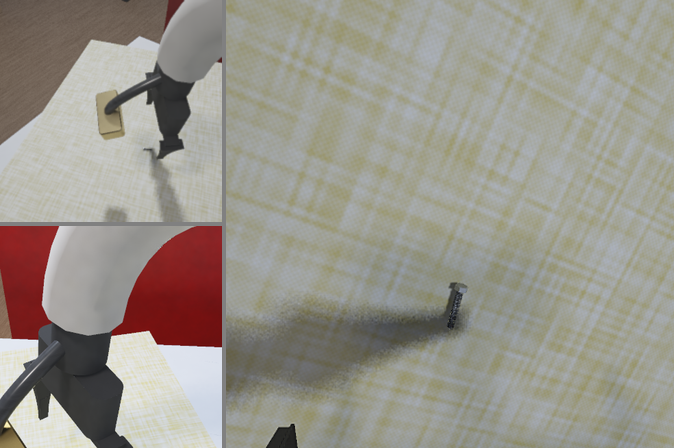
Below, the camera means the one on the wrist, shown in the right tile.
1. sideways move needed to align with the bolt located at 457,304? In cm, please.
left by 1.2
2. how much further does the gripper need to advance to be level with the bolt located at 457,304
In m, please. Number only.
0.061
